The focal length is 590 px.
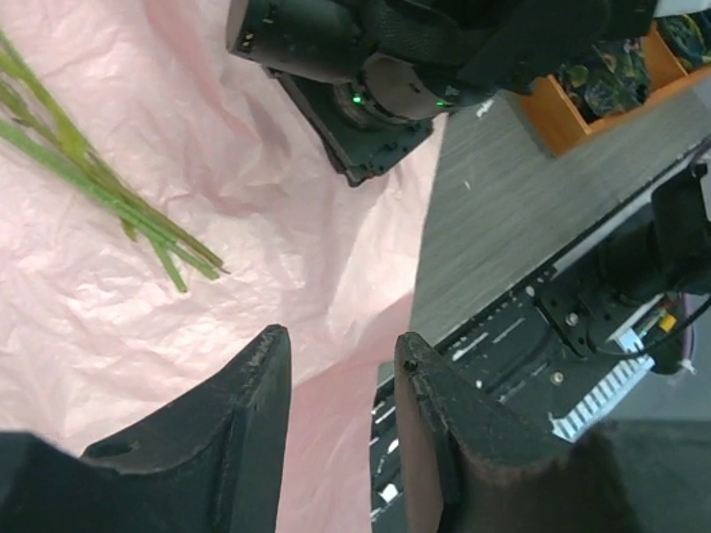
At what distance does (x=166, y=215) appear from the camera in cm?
43.1

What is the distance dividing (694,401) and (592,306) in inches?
5.32

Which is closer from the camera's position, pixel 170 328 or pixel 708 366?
pixel 170 328

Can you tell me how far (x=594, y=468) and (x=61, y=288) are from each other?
408 millimetres

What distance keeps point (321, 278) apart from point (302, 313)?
3.3cm

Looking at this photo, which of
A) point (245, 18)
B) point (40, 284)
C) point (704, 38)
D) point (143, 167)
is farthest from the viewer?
point (704, 38)

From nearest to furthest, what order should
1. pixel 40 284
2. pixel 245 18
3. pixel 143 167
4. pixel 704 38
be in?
pixel 245 18 < pixel 40 284 < pixel 143 167 < pixel 704 38

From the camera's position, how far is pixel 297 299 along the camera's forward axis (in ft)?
1.455

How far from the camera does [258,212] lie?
0.457 m

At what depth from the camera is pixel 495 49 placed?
220 millimetres

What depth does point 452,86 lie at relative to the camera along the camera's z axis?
0.254 m

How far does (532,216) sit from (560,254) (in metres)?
0.044

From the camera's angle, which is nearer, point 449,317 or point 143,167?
point 143,167

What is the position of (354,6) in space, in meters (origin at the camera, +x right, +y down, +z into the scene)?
(-0.001, -0.100, 0.227)

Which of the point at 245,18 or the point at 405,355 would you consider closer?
the point at 405,355

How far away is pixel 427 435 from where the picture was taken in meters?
0.086

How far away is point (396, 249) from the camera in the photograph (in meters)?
0.456

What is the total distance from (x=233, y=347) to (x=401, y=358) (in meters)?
0.310

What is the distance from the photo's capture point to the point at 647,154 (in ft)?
2.065

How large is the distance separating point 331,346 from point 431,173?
15.3 centimetres

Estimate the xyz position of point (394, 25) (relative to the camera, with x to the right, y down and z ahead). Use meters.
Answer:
(0.015, -0.093, 0.228)

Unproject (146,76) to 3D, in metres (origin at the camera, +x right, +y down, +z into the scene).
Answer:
(-0.164, -0.148, 0.459)

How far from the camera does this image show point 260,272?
0.441m
